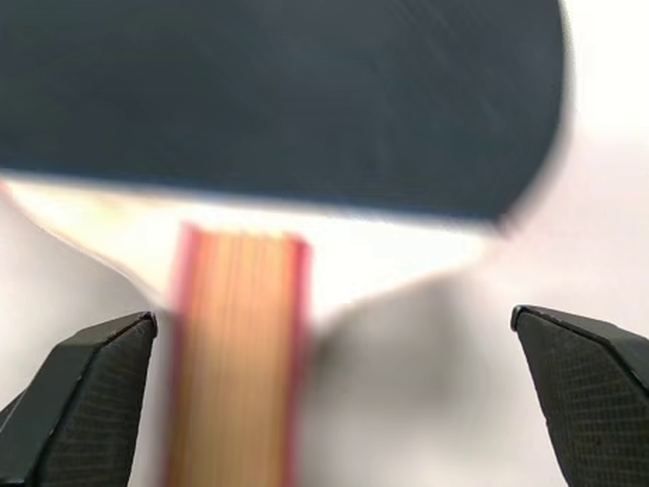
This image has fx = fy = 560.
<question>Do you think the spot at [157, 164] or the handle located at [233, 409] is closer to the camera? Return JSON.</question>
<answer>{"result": "handle located at [233, 409]"}</answer>
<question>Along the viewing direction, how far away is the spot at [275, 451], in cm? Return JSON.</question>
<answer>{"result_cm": 9}</answer>
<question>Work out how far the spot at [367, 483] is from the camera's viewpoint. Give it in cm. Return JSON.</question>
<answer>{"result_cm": 11}</answer>
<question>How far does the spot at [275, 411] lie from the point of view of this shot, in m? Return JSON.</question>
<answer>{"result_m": 0.09}</answer>
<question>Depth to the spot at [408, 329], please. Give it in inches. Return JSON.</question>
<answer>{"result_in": 5}</answer>
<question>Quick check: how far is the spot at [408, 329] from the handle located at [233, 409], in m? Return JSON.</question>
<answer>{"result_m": 0.05}</answer>
